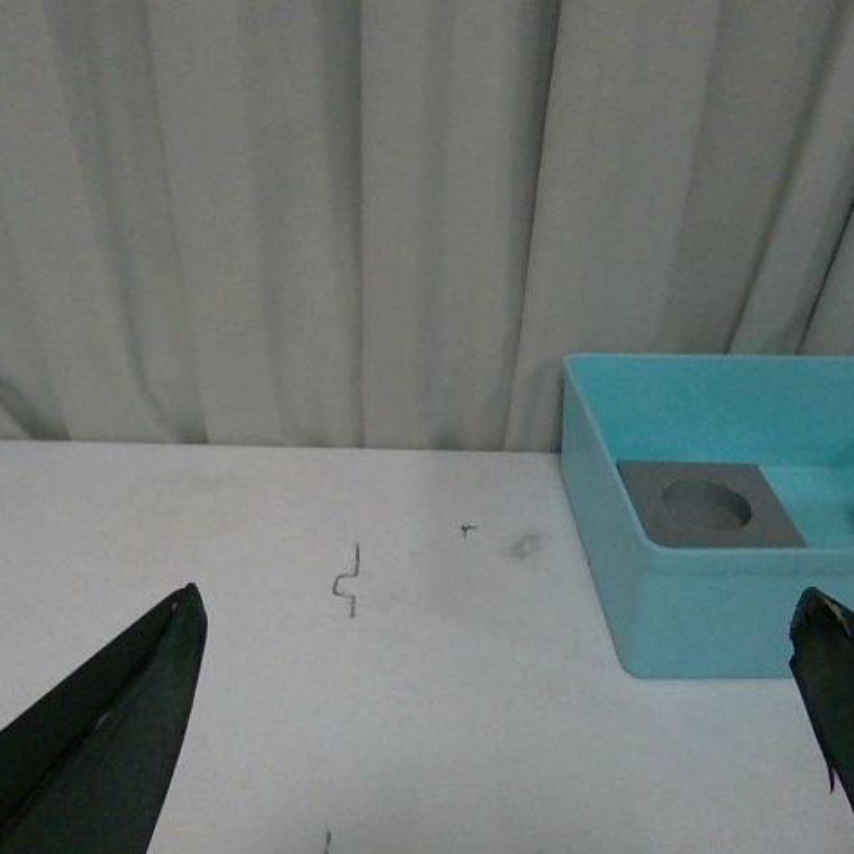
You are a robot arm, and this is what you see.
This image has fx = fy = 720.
[request] Is the gap between the fingertips and the blue box at (694,614) smaller than 500 millimetres?
[reply] yes
